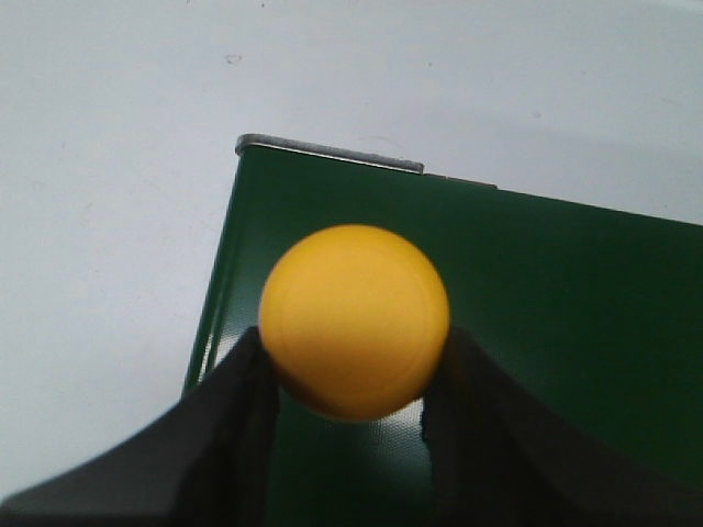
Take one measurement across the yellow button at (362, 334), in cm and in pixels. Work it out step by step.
Real span ≈ 4.2 cm
Opposite edges: (317, 233), (395, 409)
Span in pixels = √((395 - 317)² + (409 - 233)²) = 193 px
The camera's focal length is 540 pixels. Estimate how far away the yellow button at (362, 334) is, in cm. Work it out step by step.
Depth = focal length · real span / span in pixels = 540 · 4.2 / 193 = 11.8 cm
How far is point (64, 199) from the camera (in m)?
0.285
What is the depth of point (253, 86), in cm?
31.7
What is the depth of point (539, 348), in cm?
22.4
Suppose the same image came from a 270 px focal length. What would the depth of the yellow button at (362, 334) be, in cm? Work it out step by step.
Depth = focal length · real span / span in pixels = 270 · 4.2 / 193 = 5.9 cm
